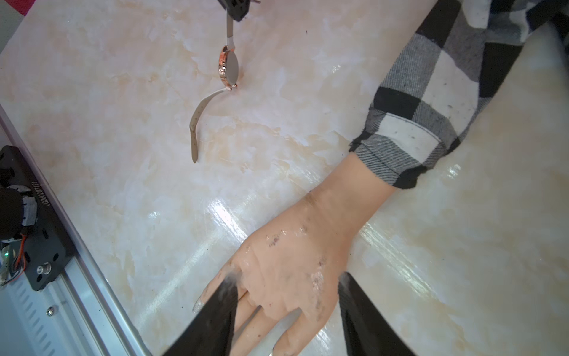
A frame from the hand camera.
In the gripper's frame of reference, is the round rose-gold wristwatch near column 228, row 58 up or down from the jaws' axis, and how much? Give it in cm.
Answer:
9.6 up
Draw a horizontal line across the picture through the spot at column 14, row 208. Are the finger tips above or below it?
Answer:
below
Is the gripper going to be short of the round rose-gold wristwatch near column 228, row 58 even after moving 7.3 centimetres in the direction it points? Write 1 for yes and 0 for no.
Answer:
1
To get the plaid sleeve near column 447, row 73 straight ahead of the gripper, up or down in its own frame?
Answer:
up
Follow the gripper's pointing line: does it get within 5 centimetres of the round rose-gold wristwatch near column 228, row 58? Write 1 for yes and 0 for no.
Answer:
0
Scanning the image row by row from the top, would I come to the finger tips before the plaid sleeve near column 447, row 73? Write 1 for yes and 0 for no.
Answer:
0
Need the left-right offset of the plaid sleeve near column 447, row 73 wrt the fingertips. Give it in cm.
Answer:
11.0 to the right
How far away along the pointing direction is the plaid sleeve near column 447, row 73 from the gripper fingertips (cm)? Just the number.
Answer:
8.7
